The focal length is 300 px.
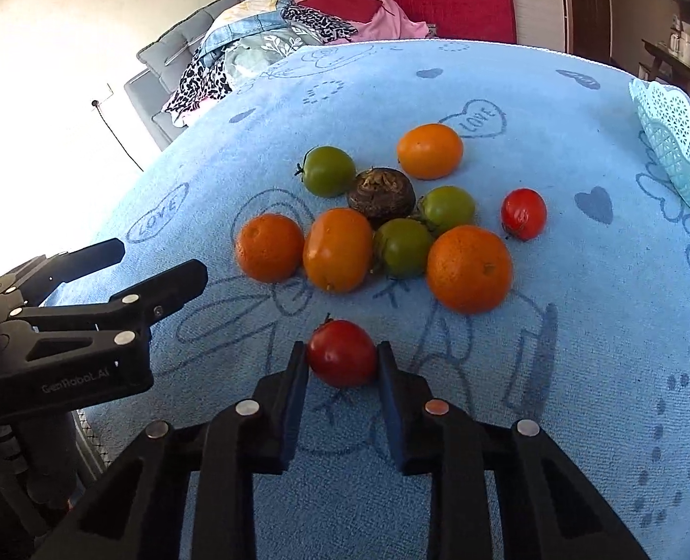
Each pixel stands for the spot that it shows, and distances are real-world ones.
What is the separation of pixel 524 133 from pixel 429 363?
201 mm

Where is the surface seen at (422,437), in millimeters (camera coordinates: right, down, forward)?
(21, 42, 71)

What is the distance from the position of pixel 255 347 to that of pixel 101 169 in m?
1.79

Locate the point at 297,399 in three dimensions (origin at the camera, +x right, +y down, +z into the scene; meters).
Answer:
(-0.015, 0.039, 0.091)

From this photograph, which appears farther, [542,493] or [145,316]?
[145,316]

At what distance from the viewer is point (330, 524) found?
9.3 centimetres

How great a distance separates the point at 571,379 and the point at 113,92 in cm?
201.1

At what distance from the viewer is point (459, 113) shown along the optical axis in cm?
22.5

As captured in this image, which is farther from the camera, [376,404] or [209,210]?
[209,210]

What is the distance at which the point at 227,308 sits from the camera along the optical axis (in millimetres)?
167

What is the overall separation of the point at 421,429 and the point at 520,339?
7.4cm

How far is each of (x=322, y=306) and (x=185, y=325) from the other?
8.7 centimetres

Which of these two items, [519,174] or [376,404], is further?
[519,174]

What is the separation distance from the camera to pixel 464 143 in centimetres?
20.0

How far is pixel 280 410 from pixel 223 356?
0.09m

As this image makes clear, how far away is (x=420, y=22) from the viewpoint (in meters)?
1.51

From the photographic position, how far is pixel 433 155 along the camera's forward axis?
6.57 inches

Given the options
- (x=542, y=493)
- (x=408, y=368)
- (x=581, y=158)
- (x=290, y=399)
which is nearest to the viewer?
(x=542, y=493)

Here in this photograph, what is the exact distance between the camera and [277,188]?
0.22 meters

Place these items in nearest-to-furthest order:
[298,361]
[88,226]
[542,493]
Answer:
[542,493], [298,361], [88,226]

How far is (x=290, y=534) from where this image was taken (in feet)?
0.30

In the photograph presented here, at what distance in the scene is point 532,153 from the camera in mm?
178

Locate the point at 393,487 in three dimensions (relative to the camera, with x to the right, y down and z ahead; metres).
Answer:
(0.020, 0.083, 0.099)
